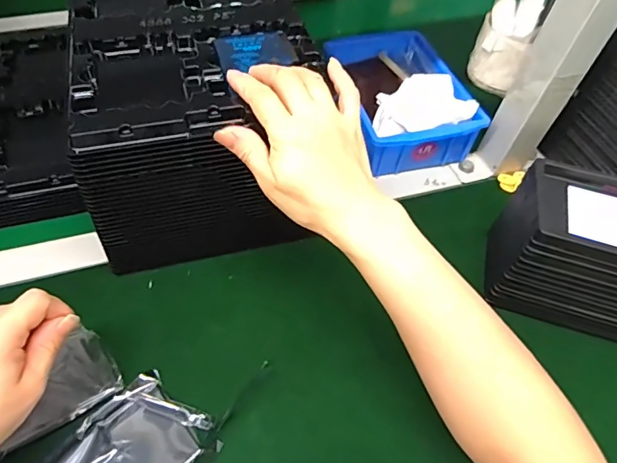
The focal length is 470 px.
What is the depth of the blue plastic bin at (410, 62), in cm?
58.7
